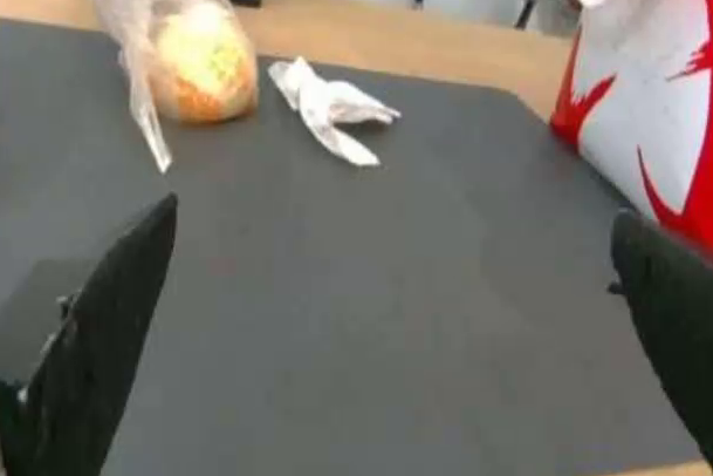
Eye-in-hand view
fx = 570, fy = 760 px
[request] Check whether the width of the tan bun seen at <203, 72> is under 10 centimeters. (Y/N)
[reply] Y
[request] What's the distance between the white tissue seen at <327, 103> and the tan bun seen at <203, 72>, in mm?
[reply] I get 89 millimeters.
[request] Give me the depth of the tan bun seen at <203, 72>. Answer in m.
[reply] About 0.368 meters.
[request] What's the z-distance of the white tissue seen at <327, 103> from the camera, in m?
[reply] 0.407 meters, roughly.
